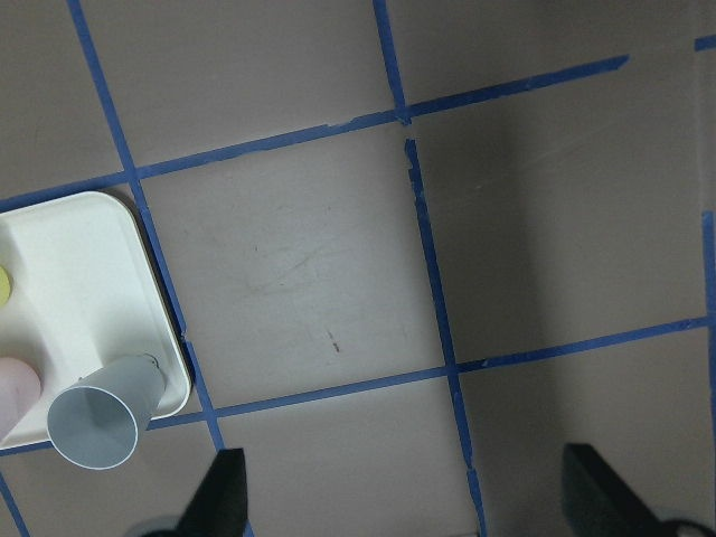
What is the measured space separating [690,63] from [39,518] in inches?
29.84

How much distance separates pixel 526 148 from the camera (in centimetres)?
43.5

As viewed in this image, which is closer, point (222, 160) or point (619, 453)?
point (222, 160)

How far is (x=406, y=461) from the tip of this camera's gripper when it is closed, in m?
0.385

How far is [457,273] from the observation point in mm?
466

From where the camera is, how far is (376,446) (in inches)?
20.31

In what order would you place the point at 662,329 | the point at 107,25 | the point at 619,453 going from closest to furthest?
the point at 107,25, the point at 662,329, the point at 619,453

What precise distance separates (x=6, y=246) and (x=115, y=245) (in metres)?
0.102

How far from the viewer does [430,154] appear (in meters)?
0.439

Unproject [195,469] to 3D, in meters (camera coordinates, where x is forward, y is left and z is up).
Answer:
(0.529, 0.169, -0.203)

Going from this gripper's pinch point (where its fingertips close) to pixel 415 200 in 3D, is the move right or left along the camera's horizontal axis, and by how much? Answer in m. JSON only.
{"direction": "right", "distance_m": 0.035}

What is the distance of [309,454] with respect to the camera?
0.521m

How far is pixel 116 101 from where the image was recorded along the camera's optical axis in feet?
1.421

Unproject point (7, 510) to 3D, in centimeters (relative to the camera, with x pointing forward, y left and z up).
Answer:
(54.9, 37.8, -25.6)

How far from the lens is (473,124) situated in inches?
16.96

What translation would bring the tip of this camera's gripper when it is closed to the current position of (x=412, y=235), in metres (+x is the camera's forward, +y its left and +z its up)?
(0.297, -0.033, 0.088)

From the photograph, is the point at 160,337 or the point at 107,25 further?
the point at 160,337

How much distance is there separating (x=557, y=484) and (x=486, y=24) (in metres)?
0.438

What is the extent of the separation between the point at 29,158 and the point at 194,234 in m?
0.153

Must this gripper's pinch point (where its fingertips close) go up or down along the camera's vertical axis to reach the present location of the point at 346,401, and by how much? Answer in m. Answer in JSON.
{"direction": "down", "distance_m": 0.069}

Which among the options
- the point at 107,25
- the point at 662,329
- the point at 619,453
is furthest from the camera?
the point at 619,453

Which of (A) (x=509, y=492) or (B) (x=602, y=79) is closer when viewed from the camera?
(B) (x=602, y=79)

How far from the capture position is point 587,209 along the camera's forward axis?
448mm

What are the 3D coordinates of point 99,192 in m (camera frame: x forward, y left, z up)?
(0.442, 0.224, 0.066)

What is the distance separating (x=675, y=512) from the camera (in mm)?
528

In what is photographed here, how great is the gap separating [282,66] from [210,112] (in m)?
0.071

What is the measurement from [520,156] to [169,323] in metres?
0.346
